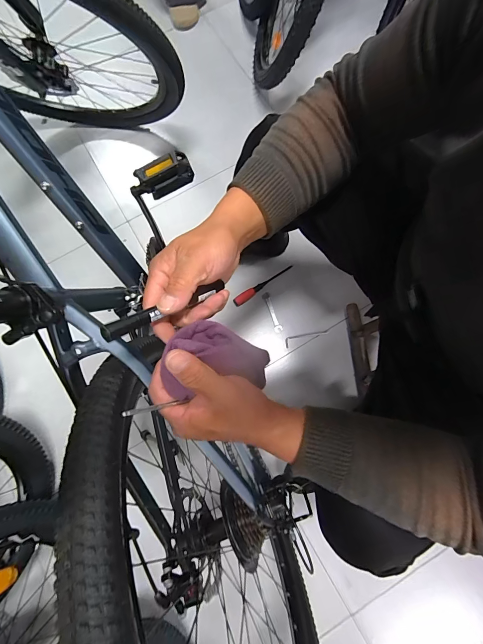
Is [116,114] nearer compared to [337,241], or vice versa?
[337,241]

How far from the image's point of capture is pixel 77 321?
1.111 feet

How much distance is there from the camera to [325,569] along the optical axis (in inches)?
31.25

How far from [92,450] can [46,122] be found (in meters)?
1.204

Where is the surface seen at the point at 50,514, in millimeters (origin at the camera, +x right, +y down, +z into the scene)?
(-382, 384, 629)

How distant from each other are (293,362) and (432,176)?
607mm

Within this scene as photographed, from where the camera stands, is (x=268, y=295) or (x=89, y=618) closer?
(x=89, y=618)

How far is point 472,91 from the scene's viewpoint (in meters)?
0.236

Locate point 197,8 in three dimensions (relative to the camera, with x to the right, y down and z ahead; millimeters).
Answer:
(-159, -1136, 1141)

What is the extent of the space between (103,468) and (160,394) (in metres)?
0.074

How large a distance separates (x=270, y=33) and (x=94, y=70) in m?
0.617

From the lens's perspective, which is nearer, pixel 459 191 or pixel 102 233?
pixel 459 191

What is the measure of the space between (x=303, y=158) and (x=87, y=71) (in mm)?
749

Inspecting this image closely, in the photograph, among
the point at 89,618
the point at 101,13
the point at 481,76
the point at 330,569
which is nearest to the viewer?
the point at 481,76

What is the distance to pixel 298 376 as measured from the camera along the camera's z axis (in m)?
0.843

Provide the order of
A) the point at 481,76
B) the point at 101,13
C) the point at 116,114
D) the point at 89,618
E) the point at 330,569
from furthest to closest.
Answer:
the point at 116,114
the point at 330,569
the point at 101,13
the point at 89,618
the point at 481,76

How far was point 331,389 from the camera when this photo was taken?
83.3 cm

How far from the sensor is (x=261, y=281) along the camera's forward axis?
0.920 meters

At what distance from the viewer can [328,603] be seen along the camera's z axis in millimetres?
721

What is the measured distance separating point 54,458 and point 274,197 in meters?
0.824

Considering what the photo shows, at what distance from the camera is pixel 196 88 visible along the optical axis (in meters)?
1.076

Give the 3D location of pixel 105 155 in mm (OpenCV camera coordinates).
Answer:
(-461, -565, 1067)

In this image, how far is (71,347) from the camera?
0.342 metres
